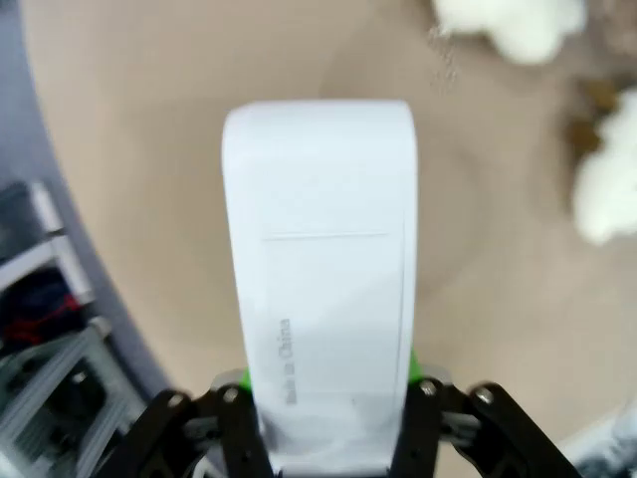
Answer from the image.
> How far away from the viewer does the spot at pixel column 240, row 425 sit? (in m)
0.091 m.
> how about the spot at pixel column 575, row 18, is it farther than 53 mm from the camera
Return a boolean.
True
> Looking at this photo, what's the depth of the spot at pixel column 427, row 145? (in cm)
17.3 cm.
